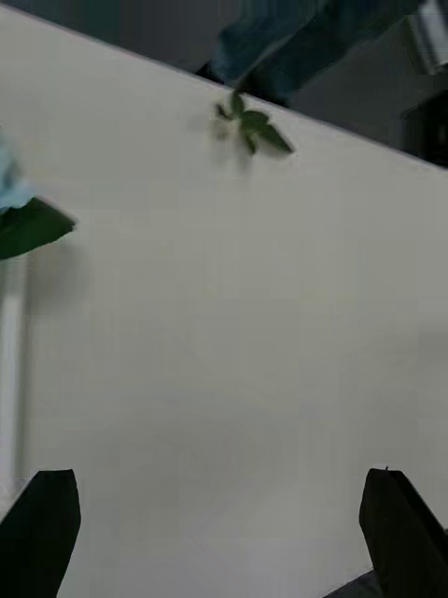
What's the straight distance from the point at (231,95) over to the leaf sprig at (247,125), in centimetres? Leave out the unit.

4.5

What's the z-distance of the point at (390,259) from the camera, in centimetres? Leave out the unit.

64.3

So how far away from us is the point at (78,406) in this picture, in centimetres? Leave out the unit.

37.7

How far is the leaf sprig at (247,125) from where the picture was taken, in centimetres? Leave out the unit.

50.2

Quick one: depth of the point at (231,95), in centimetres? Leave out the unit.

49.4

